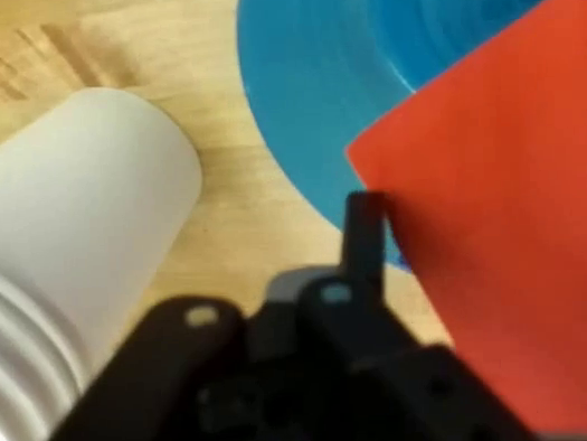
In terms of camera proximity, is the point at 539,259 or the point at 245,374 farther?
the point at 539,259

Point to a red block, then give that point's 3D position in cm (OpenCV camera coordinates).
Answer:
(571, 176), at (4.8, -0.7, 13.6)

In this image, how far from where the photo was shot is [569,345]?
0.140 meters

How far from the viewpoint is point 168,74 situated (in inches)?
10.71

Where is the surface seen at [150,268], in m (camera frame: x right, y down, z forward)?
(-0.045, 0.015, 0.271)

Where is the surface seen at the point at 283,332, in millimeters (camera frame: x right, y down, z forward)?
(-1, 16, 120)

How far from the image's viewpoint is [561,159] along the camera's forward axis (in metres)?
0.136

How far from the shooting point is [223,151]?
0.933 feet

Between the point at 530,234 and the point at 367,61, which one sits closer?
the point at 530,234

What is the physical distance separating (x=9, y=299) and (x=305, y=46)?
0.325 ft

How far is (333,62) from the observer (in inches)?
8.86

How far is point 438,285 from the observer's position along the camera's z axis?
0.481 ft

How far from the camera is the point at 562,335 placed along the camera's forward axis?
0.140 metres

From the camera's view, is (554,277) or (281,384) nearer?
(281,384)

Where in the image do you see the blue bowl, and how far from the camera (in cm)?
[311, 18], 21.9 cm

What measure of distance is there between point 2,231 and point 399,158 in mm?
123

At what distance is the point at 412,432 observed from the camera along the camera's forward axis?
0.088 metres

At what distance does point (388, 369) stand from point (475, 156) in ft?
0.187

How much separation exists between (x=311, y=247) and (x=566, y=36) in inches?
6.72
